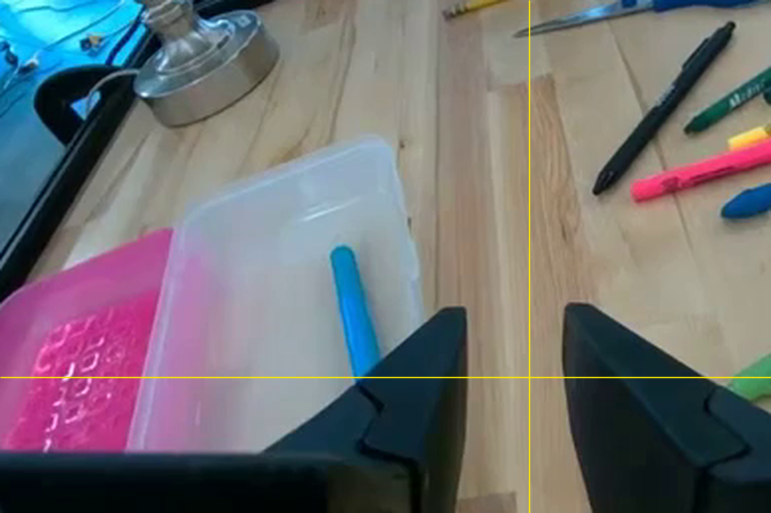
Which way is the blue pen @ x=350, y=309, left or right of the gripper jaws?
Left
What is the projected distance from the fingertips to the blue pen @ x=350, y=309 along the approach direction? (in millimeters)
~180mm
